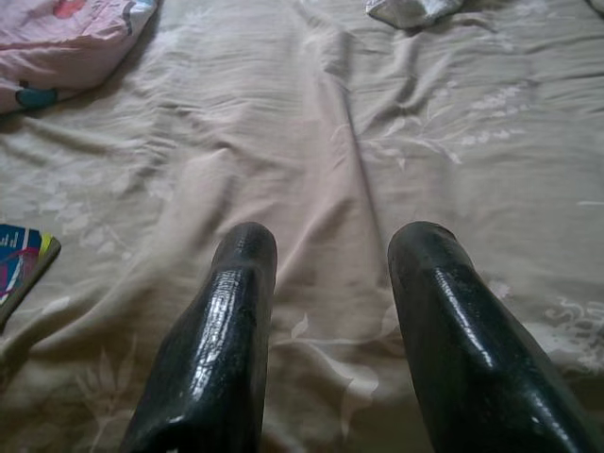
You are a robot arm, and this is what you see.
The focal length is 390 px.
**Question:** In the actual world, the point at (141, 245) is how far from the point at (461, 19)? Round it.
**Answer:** Around 49 cm.

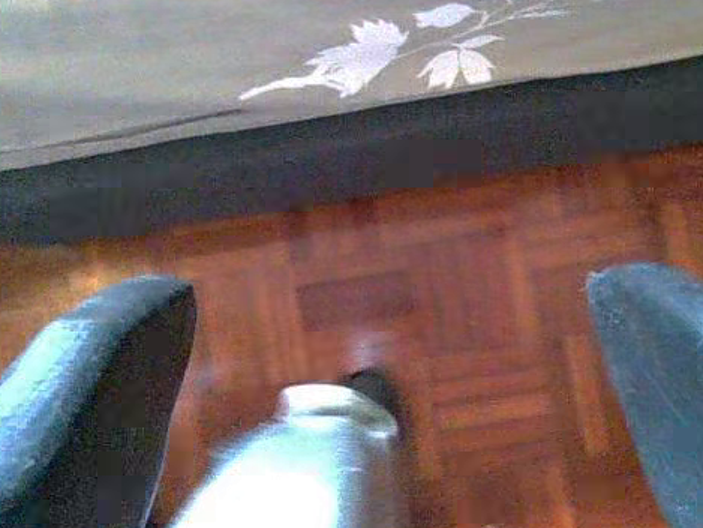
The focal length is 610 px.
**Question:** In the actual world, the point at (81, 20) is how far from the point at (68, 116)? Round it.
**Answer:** Around 9 cm.

